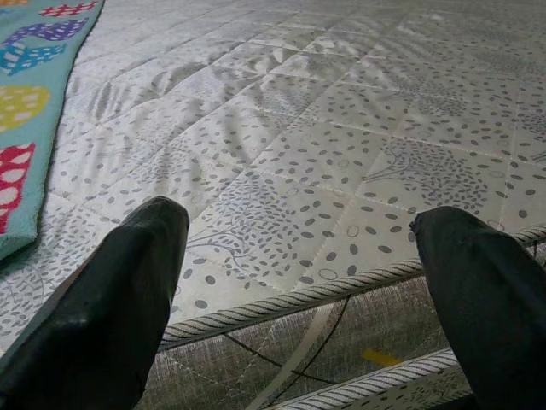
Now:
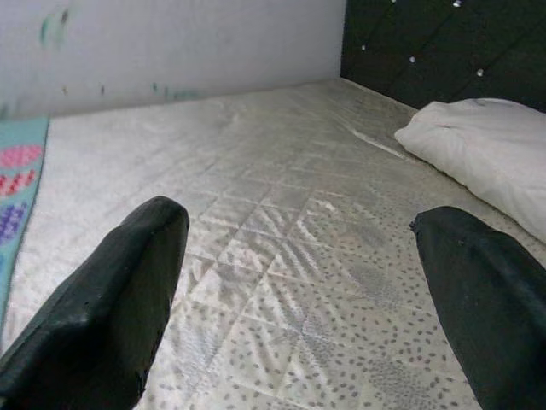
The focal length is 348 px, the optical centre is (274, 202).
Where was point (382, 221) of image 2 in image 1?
[511, 26]
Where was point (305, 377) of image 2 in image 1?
[429, 121]
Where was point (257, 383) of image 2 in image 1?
[364, 122]
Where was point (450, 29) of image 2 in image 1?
out of view
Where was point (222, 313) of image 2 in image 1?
[312, 79]
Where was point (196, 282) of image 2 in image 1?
[279, 59]
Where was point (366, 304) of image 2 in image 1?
[502, 76]
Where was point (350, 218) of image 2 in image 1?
[465, 25]
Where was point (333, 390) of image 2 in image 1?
[471, 132]
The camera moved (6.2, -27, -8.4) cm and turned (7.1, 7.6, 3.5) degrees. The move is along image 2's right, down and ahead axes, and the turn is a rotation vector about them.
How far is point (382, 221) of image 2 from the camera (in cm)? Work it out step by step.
Match in image 1: (511, 26)
Lens distortion: small
Corrected for the turn = (511, 26) rotated by (-7.1, -7.6, -3.5) degrees = (430, 77)
Disparity in y = 77 − 221 = -144 px
Pixels from centre = 77 − 202 = -125 px
Depth = (focal length × move down − pixels from centre × move ahead) / disparity = (348 × (-27) − (-125) × (-8.4)) / (-144) = (-9396 − 1050) / (-144) = -10446 / (-144) = 72.5 cm
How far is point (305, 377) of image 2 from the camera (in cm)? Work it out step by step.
Match in image 1: (429, 121)
Lens distortion: small
Corrected for the turn = (429, 121) rotated by (-7.1, -7.6, -3.5) degrees = (370, 161)
Disparity in y = 161 − 377 = -216 px
Pixels from centre = 161 − 202 = -41 px
Depth = (focal length × move down − pixels from centre × move ahead) / disparity = (348 × (-27) − (-41) × (-8.4)) / (-216) = (-9396 − 344.4) / (-216) = -9740.4 / (-216) = 45.1 cm
